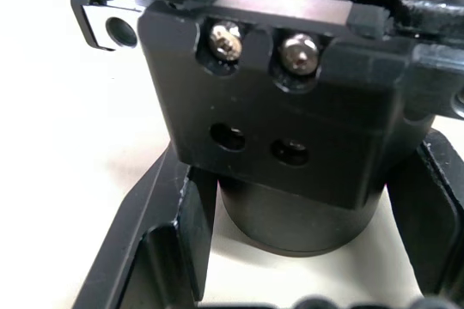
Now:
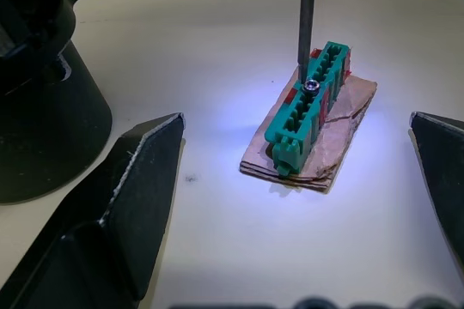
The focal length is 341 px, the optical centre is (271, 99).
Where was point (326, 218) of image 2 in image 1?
out of view
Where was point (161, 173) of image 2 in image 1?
on the gripper
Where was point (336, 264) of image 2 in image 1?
out of view
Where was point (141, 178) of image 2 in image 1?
on the gripper
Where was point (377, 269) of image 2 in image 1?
out of view
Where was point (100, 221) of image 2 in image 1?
on the gripper
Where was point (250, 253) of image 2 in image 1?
out of view
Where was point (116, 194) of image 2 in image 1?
on the gripper
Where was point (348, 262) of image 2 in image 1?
out of view
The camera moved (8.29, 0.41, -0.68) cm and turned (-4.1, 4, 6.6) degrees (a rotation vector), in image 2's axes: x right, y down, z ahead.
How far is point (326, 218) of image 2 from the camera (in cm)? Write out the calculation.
Same point in image 1: out of view, so can't triangulate
Depth by eye ≈ 8.9 cm
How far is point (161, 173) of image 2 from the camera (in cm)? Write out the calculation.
Same point in image 1: it moves with the camera, so can't triangulate
Depth by eye ≈ 8.2 cm
